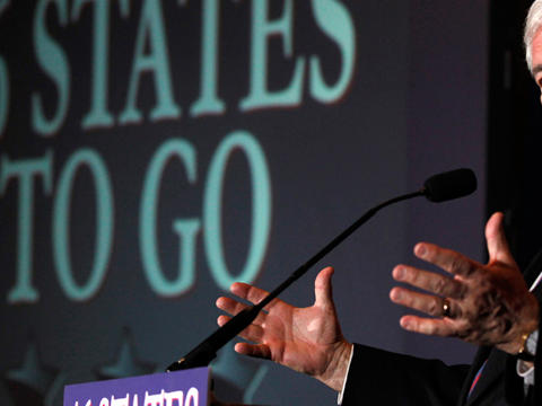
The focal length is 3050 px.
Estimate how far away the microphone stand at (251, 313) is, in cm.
366.4
